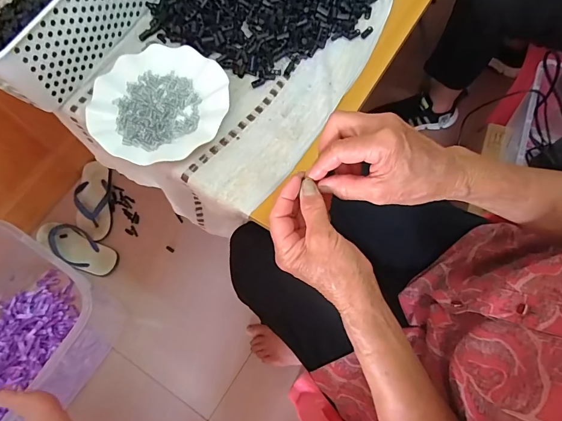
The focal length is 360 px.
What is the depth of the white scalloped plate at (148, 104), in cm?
48.6
